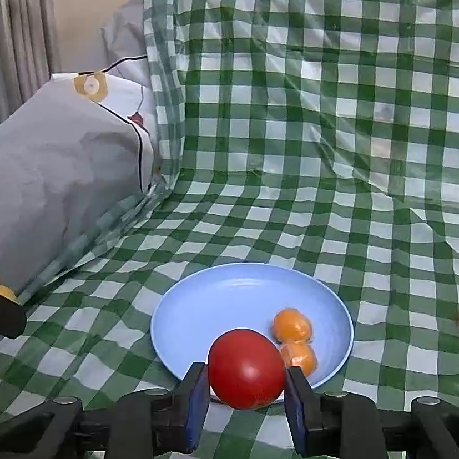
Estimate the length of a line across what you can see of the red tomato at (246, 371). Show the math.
True span ≈ 2.8 cm
Opposite edges: (246, 328), (246, 409)
Span in the image = 409 - 328 = 81 px
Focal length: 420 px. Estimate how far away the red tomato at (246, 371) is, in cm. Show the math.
Depth = focal length * true span / span in the image = 420 * 2.8 / 81 = 14.5 cm
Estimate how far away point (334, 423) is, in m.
0.095
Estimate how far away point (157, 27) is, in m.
0.607
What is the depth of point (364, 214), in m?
0.596
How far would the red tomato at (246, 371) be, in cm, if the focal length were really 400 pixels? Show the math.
Depth = focal length * true span / span in the image = 400 * 2.8 / 81 = 13.8 cm
